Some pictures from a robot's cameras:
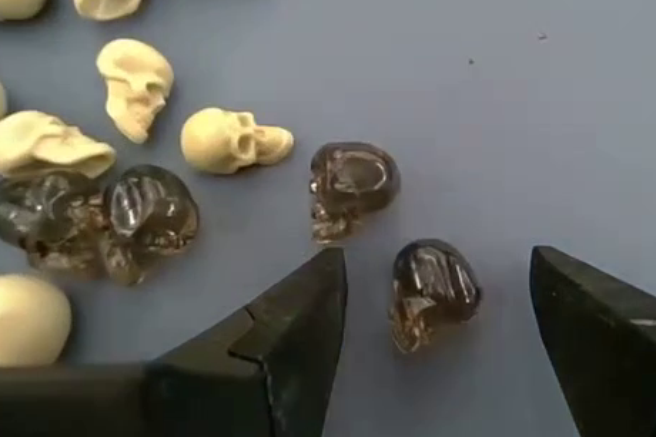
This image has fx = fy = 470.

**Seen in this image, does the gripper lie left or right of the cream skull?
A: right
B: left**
A

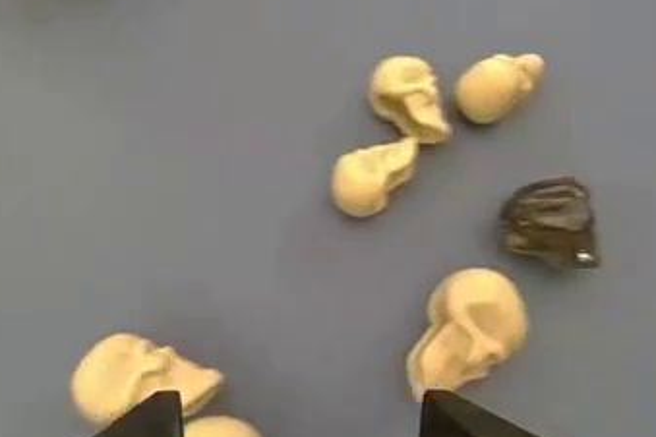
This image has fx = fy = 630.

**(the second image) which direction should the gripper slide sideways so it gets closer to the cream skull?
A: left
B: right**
B

